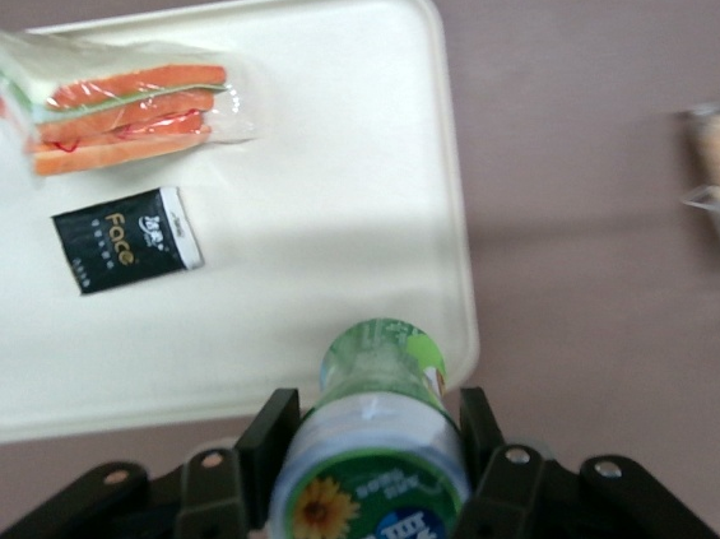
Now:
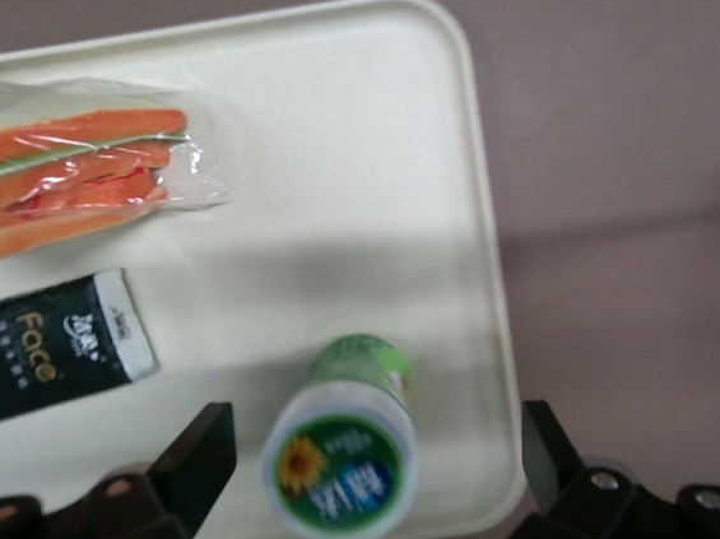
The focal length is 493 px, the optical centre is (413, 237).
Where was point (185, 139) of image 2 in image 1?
[226, 89]
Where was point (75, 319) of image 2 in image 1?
[147, 219]
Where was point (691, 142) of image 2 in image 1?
[613, 101]
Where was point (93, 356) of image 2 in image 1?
[160, 247]
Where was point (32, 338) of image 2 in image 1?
[117, 232]
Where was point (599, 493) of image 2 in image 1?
on the gripper
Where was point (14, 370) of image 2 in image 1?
[104, 255]
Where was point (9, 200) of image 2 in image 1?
[113, 125]
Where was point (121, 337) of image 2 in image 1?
[178, 235]
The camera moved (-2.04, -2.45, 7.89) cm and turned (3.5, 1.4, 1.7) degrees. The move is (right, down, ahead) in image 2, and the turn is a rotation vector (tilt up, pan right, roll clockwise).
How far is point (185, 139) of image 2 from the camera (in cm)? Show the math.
Match in image 1: (226, 89)
Lens distortion: small
Without the rotation = (226, 89) rotated by (-3.5, -1.4, -1.7) degrees = (211, 126)
Parallax in x = 211 − 185 = 26 px
Pixels from centre = 211 − 413 = -202 px
Depth = (focal length × move right − pixels from centre × move ahead) ÷ parallax = (493 × (-2.04) − (-202) × 7.89) ÷ 26 = (-1005.72 − (-1593.78)) ÷ 26 = 588.06 ÷ 26 = 22.6 cm
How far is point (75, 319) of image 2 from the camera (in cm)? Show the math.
Match in image 1: (147, 219)
Lens distortion: small
Without the rotation = (147, 219) rotated by (-3.5, -1.4, -1.7) degrees = (131, 257)
Parallax in y = 257 − 319 = -62 px
Pixels from centre = 257 − 237 = 20 px
Depth = (focal length × move down − pixels from centre × move ahead) ÷ parallax = (493 × (-2.45) − 20 × 7.89) ÷ (-62) = (-1207.85 − 157.8) ÷ (-62) = -1365.65 ÷ (-62) = 22.0 cm
